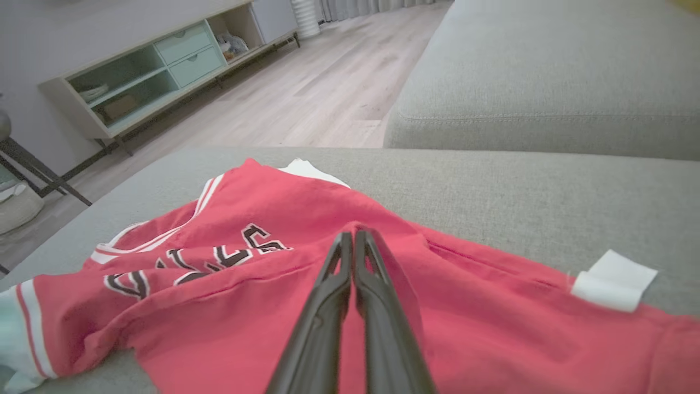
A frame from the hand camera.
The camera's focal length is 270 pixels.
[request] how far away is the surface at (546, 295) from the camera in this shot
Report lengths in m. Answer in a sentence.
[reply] Measured from the camera, the surface at (546, 295) is 0.138 metres away.
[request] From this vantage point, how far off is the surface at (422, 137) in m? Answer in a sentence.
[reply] Along the camera's viewing axis, the surface at (422, 137) is 0.435 metres out.
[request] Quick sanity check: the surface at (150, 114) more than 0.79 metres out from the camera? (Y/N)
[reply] Y
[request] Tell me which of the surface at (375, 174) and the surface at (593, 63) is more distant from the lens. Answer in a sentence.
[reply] When the surface at (375, 174) and the surface at (593, 63) are compared by camera distance, the farther is the surface at (593, 63).
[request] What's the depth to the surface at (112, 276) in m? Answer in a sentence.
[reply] The camera is separated from the surface at (112, 276) by 0.181 metres.
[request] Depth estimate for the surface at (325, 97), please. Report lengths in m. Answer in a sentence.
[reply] The depth at the surface at (325, 97) is 1.523 metres.
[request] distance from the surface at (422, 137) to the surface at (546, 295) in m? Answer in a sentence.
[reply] The actual distance between the surface at (422, 137) and the surface at (546, 295) is close to 0.343 metres.
